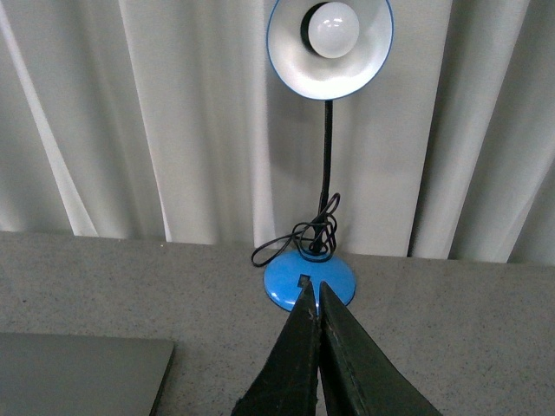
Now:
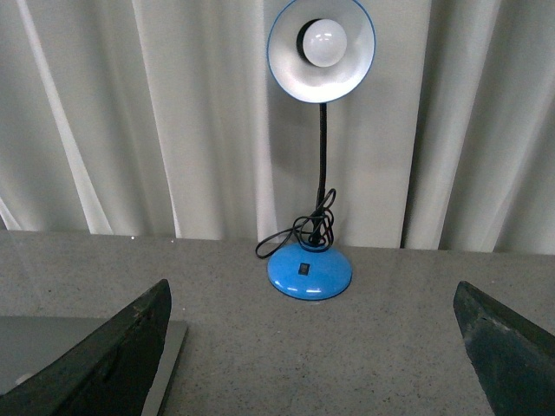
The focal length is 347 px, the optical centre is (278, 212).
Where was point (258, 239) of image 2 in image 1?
[255, 245]
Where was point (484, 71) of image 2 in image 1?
[508, 66]
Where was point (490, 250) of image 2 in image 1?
[504, 261]
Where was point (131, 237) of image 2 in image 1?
[117, 240]
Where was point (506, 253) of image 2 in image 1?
[521, 264]
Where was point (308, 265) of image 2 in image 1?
[308, 277]
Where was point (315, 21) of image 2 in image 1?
[323, 4]
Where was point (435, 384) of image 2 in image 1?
out of view
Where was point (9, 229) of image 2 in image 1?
out of view
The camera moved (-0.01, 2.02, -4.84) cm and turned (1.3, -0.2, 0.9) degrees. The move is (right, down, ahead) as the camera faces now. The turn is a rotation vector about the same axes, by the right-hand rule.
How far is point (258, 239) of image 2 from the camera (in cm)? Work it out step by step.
In image 1: (255, 245)
Lens distortion: small
Corrected for the turn = (255, 245) rotated by (-1.3, 0.2, -0.9) degrees = (257, 253)
Parallax in y = 253 - 239 = 14 px
Pixels from centre = 253 - 212 = 41 px
Depth = (focal length * move down - pixels from centre * move ahead) / parallax = (347 * 2.02 - 41 * (-4.84)) / 14 = (700.94 - (-198.44)) / 14 = 899.38 / 14 = 64.2 cm
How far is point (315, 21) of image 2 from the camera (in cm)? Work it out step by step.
In image 1: (323, 4)
Lens distortion: small
Corrected for the turn = (323, 4) rotated by (-1.3, 0.2, -0.9) degrees = (320, 14)
Parallax in y = 14 - 21 = -7 px, too small to triangulate
Depth: about 37.2 cm
